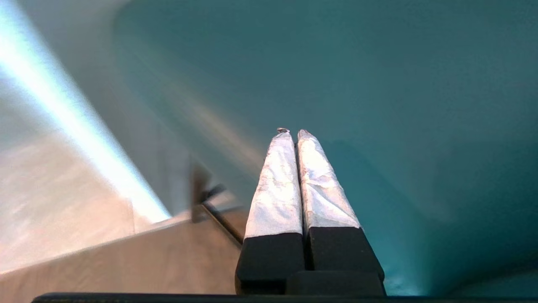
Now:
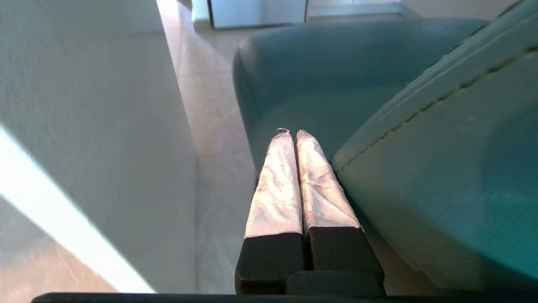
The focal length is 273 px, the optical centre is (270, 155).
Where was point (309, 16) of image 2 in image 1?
out of view
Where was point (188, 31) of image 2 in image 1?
out of view
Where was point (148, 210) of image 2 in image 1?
[109, 89]
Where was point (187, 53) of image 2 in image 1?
out of view
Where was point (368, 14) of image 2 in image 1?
out of view
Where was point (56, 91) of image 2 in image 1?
out of view
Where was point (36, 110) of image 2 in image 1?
out of view
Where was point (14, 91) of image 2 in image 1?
out of view
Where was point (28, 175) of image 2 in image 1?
out of view
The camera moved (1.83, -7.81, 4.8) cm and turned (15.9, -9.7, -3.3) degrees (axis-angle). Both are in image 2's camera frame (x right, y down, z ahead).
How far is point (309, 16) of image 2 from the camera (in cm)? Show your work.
Match in image 1: out of view, so can't triangulate
Depth ≈ 196.0 cm
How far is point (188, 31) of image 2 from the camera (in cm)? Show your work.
Match in image 1: out of view, so can't triangulate
Depth ≈ 182.2 cm
